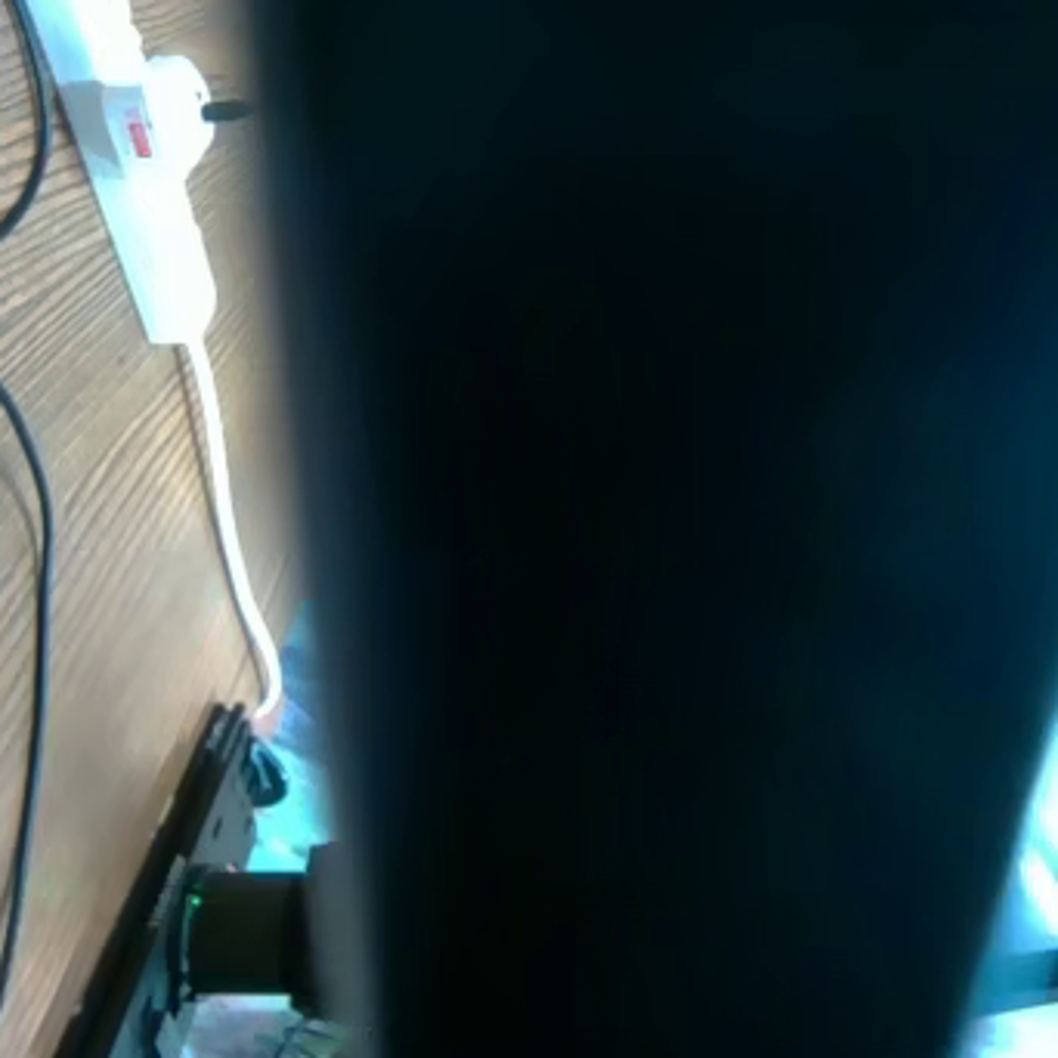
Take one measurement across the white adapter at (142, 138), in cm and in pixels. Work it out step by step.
Real size ≈ 6.0 cm
Edge pixels: (85, 160), (198, 118)
Size in pixels = √((198 - 85)² + (160 - 118)²) = 121 px
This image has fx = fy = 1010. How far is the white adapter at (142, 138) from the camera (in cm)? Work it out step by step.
Depth = focal length · real size / size in pixels = 1010 · 6.0 / 121 = 50.1 cm
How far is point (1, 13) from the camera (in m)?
0.44
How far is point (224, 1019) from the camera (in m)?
0.55
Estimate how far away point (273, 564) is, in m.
0.76
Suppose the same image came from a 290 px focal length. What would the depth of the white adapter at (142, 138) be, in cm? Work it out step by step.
Depth = focal length · real size / size in pixels = 290 · 6.0 / 121 = 14.4 cm
